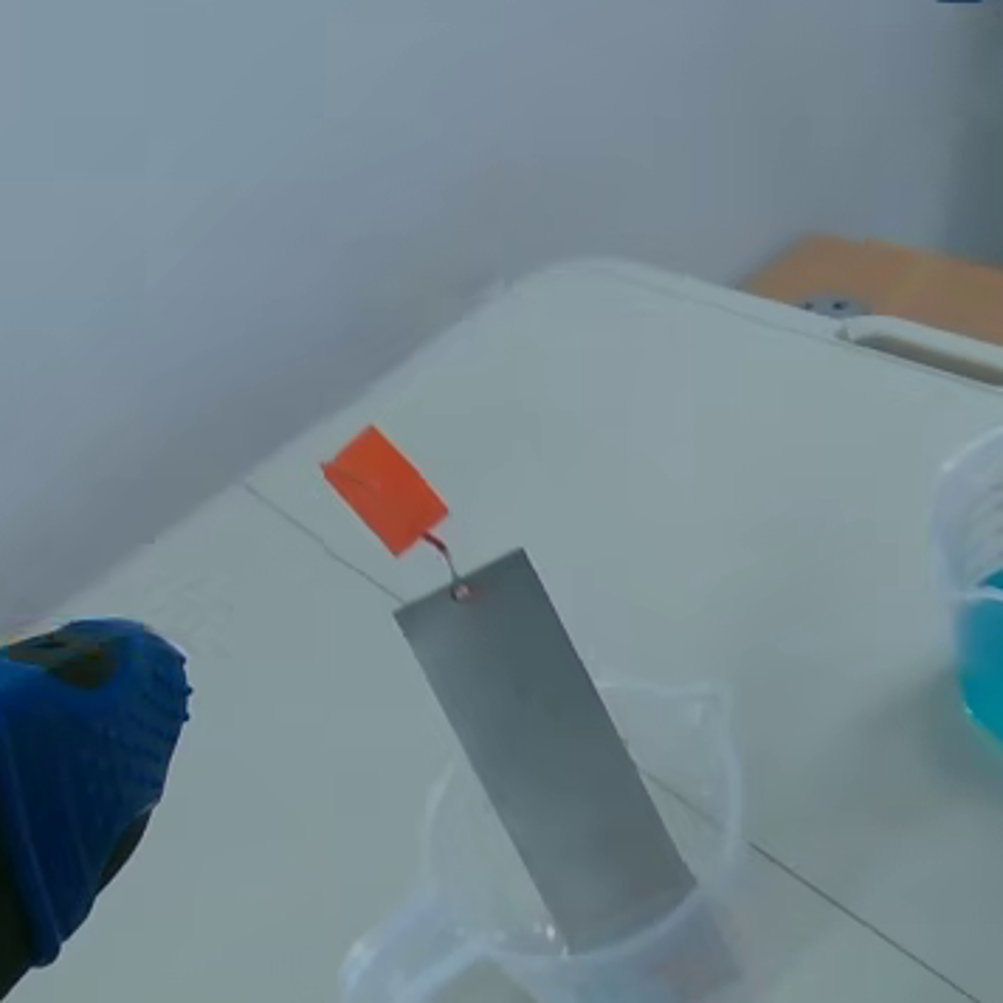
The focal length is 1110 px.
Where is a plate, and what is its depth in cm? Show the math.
Location: (547, 770)
Edges: (482, 788), (610, 722)
Size in the image = √((610 - 482)² + (788 - 722)²) = 144 px
Physical size ≈ 4.4 cm
Depth = focal length · physical size / size in the image = 1110 · 4.4 / 144 = 33.9 cm
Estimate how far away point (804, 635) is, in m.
0.446
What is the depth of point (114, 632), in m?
0.106
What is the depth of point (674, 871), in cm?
34.6
